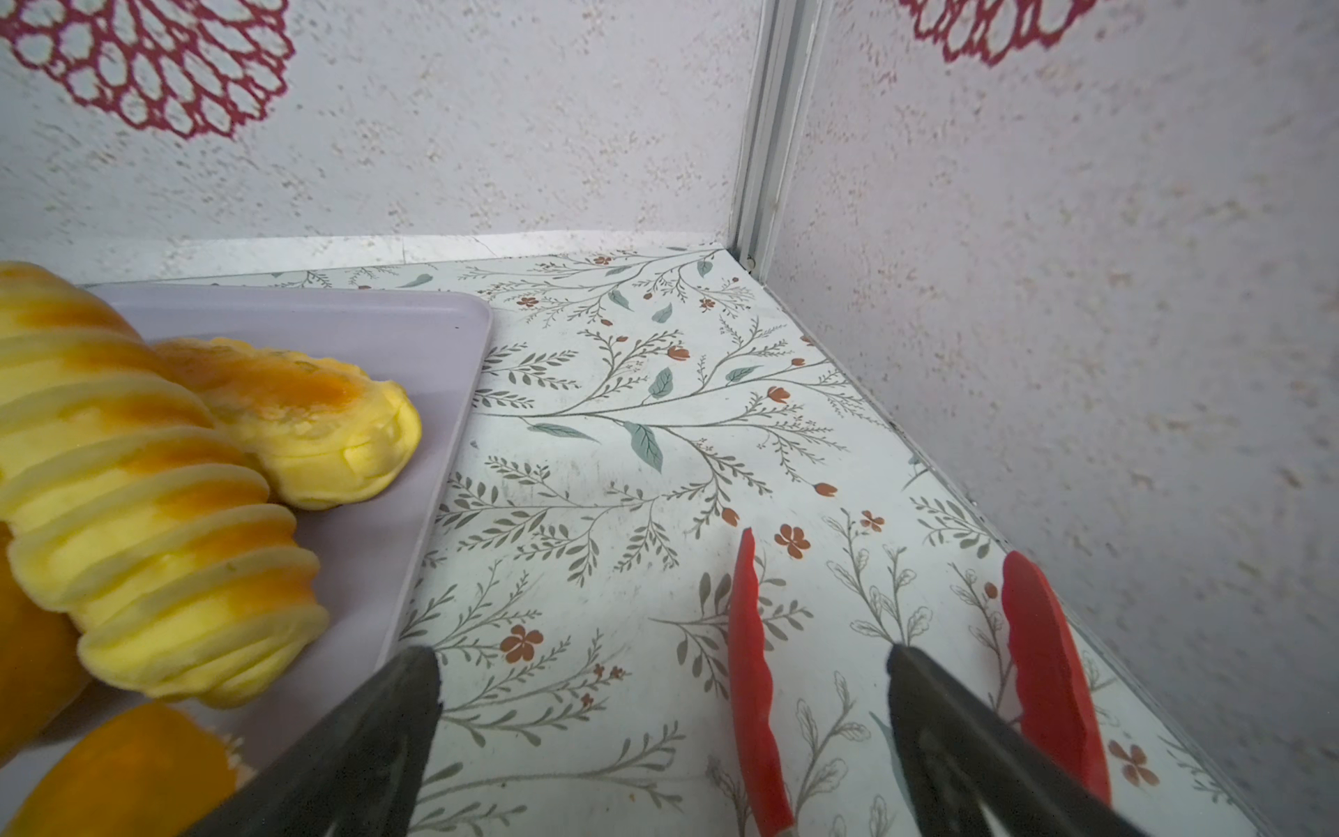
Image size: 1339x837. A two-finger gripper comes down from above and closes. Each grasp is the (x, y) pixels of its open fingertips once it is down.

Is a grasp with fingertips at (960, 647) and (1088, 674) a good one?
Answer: Yes

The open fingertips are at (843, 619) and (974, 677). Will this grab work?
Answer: No

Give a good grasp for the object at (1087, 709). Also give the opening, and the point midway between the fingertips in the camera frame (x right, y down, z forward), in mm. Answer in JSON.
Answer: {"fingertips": [[969, 688], [1114, 748]], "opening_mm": 47, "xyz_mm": [136, 105, 169]}

